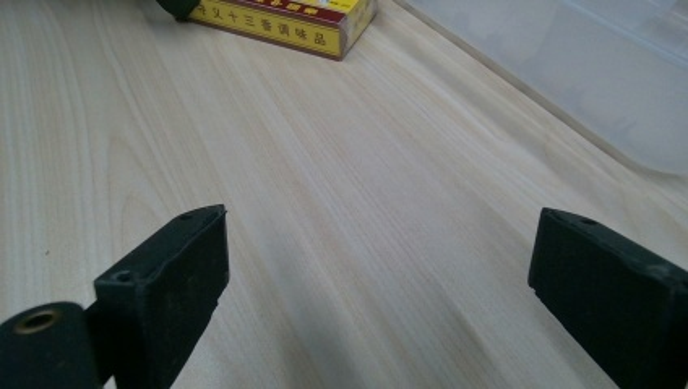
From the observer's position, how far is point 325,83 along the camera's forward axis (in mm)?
195

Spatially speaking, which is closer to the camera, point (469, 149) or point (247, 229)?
point (247, 229)

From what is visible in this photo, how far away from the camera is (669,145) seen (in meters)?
0.141

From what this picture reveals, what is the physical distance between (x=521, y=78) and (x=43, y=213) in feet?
0.774

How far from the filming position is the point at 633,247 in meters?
0.069

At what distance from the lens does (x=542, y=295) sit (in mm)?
89

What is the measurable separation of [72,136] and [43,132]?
0.017 m

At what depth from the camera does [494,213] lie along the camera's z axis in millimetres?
147

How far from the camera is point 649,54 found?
5.05 inches

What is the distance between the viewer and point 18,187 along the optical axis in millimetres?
160

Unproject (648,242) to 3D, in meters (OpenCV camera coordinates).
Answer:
(0.120, 0.019, 0.138)

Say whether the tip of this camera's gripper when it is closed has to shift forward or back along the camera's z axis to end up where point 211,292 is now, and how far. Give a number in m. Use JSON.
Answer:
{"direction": "back", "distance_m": 0.031}

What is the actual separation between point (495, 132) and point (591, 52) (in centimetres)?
4.8

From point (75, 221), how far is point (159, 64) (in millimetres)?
107

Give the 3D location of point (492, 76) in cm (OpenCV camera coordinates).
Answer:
(8.3, -6.5, 19.5)

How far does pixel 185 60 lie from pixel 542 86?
0.651 feet

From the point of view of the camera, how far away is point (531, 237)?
0.140 m

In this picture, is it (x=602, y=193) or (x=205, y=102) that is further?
(x=205, y=102)

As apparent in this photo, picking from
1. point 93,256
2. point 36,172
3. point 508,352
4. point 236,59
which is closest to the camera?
point 508,352

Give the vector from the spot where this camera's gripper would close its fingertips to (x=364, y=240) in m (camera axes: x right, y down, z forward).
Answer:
(-0.001, 0.012, 0.029)

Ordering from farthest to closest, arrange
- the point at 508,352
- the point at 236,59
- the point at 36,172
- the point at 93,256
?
the point at 236,59
the point at 36,172
the point at 93,256
the point at 508,352

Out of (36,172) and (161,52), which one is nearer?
(36,172)

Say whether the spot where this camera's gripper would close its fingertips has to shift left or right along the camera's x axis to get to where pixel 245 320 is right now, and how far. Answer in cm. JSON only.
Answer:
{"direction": "left", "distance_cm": 4.4}

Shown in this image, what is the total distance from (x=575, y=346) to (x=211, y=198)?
149 mm

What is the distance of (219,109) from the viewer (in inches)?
7.30

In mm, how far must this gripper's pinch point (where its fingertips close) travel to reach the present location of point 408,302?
38

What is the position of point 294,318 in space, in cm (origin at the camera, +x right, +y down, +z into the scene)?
(-1.7, 4.4, 12.5)
